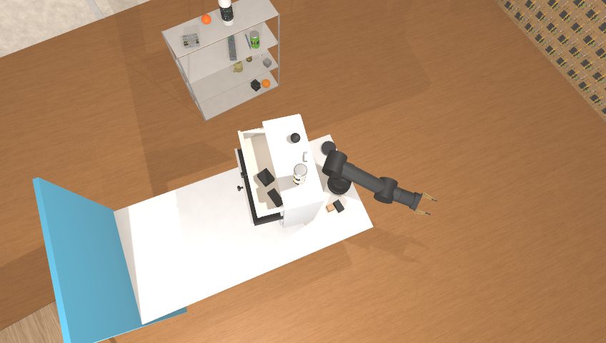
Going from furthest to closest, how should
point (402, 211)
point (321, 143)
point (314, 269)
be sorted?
point (402, 211) → point (314, 269) → point (321, 143)

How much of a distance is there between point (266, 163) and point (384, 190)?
61.0 cm

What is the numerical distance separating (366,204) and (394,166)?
426 mm

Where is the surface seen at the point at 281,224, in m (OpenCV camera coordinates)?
(-0.111, 0.276, 1.771)

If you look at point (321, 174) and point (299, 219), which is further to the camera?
point (321, 174)

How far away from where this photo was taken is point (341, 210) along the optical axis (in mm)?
1847

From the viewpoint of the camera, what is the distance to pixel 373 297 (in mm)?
2547

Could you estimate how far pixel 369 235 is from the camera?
269.2 cm

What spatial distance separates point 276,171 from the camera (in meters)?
1.421

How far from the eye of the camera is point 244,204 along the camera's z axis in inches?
72.89

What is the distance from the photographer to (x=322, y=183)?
6.299 ft

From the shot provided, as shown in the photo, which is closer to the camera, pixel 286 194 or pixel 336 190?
pixel 286 194

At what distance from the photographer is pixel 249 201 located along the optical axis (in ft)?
5.218

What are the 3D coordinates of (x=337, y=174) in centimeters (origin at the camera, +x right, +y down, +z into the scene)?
(16.8, 1.2, 163.0)

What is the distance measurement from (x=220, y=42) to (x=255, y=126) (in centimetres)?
74.0

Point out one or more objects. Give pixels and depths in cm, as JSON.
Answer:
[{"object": "block", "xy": [275, 197], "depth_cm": 145.3}, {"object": "can", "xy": [327, 147], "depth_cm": 195.4}]

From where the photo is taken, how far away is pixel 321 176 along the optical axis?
1.932 metres

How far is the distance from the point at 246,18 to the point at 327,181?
1212 millimetres
